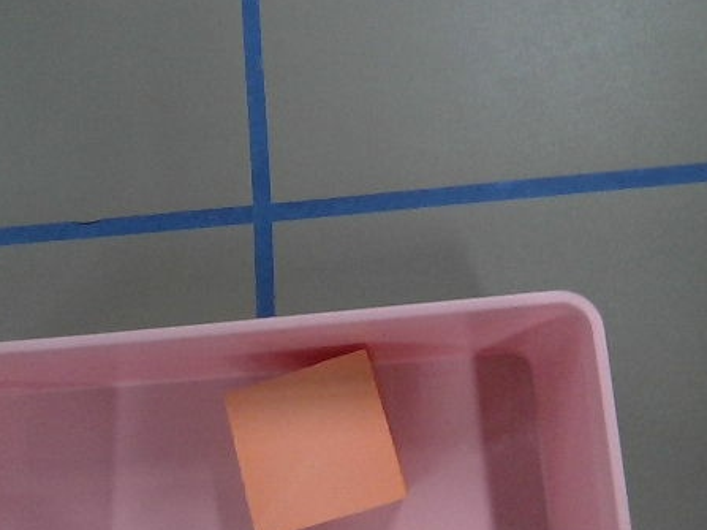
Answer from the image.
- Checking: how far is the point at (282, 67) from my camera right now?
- I'd estimate 15.8 in.
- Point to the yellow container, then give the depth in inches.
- This image doesn't seem to have a yellow container in it.
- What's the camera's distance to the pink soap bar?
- There isn't a pink soap bar in this view.
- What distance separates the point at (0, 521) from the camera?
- About 14.1 in.
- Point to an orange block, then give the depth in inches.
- (315, 445), 11.7 in
